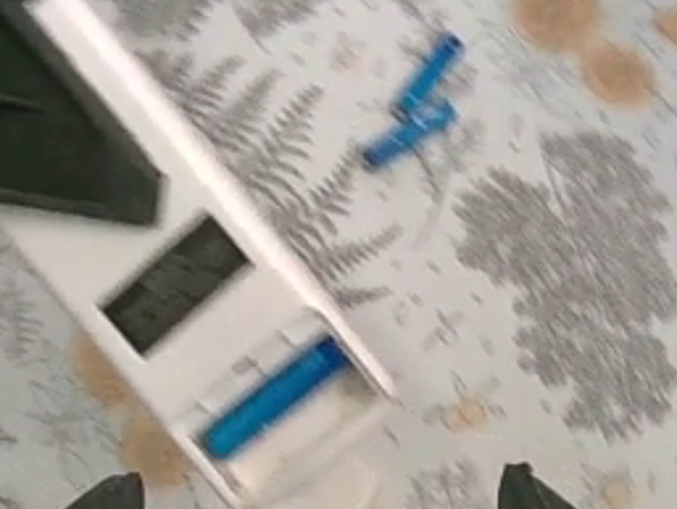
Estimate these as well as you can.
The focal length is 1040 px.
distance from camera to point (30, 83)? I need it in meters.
It's about 0.242 meters away.
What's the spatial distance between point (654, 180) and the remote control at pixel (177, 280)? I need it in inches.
It's about 9.8 inches.
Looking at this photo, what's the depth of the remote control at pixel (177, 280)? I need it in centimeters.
That's 25.1 centimeters.
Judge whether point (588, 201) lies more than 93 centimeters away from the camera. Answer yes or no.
no
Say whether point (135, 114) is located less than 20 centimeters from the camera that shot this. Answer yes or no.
no
